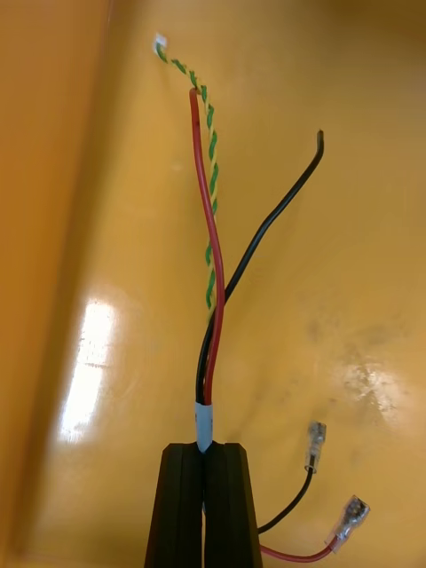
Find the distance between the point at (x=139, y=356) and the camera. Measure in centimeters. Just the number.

15.4

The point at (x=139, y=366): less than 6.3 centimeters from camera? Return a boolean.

false

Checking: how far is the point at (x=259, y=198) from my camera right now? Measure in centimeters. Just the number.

13.7

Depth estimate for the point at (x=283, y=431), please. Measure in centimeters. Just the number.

16.9

